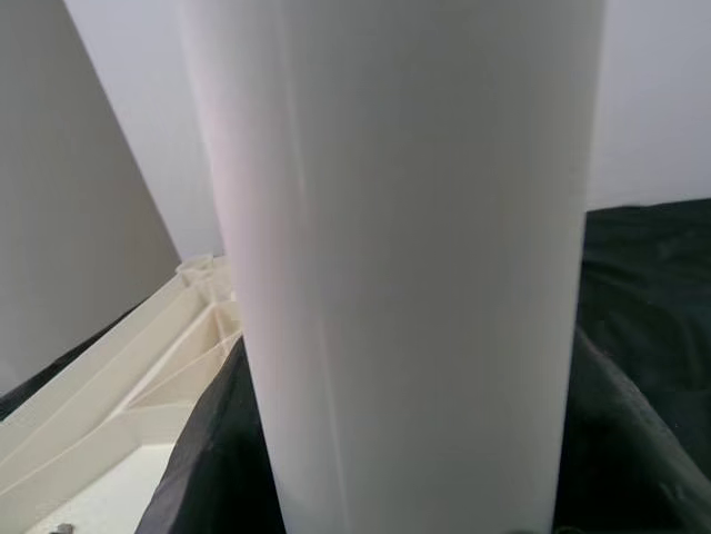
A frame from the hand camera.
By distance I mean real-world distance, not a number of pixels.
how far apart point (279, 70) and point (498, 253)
0.03 meters
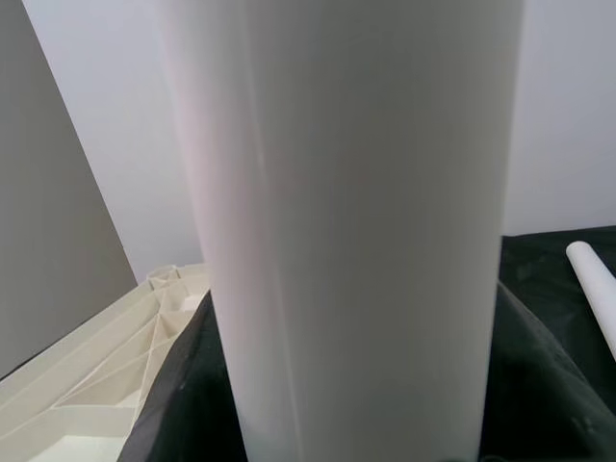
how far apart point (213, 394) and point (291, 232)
0.03 meters
